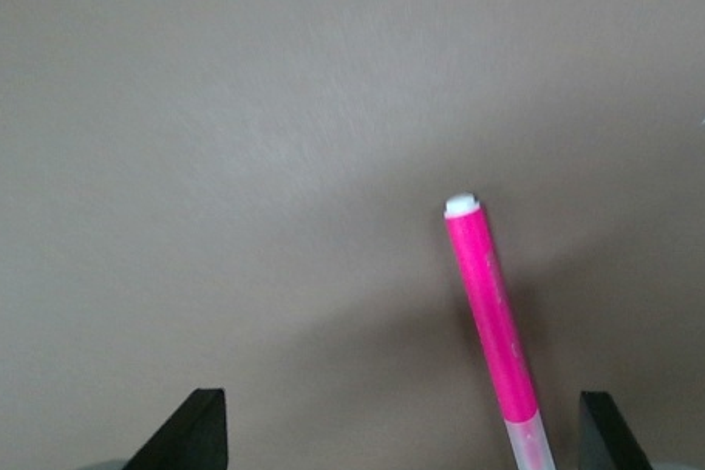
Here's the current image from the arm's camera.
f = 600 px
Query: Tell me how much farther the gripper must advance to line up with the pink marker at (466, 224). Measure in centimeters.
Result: 7.7 cm
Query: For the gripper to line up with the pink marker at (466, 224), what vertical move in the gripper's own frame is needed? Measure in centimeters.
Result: up 3.7 cm
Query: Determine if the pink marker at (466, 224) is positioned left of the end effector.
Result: no
